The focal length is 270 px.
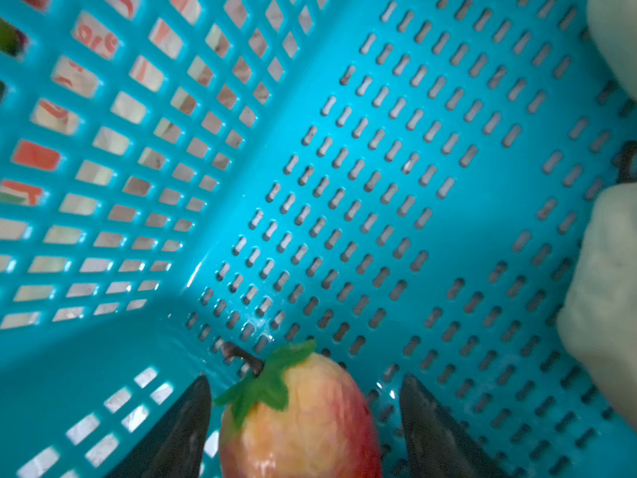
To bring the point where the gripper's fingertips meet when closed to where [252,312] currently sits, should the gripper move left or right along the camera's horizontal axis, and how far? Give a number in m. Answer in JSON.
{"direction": "left", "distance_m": 0.028}

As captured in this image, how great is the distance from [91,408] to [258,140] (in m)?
0.122

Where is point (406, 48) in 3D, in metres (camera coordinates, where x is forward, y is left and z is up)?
(0.118, -0.038, 0.078)

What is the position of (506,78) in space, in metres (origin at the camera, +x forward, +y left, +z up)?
(0.113, -0.077, 0.062)

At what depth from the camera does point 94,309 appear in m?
0.112

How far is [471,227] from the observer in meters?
0.117

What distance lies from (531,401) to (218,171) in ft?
0.528

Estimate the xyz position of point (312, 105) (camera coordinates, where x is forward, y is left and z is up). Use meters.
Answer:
(0.124, 0.003, 0.058)

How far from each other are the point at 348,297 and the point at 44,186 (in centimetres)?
11.2

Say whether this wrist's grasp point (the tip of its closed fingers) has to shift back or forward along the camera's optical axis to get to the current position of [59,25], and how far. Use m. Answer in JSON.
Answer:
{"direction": "back", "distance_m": 0.040}

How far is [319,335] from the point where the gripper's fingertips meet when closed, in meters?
0.034

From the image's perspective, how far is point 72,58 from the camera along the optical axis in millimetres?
60

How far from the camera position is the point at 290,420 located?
0.275 feet

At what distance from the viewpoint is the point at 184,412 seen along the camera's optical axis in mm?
74

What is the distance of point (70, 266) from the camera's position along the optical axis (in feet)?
0.292

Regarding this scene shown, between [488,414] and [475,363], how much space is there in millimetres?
21

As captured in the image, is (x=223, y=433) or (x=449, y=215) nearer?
(x=223, y=433)

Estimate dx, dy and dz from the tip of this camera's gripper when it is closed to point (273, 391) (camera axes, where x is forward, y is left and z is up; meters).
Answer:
(-0.007, 0.009, 0.003)

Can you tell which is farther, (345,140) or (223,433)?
(345,140)

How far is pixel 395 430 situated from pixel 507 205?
0.105 meters

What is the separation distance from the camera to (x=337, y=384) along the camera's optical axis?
0.091 m

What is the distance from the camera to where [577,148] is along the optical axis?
4.34 inches

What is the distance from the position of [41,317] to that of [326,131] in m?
0.133

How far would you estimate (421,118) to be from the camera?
0.118 meters
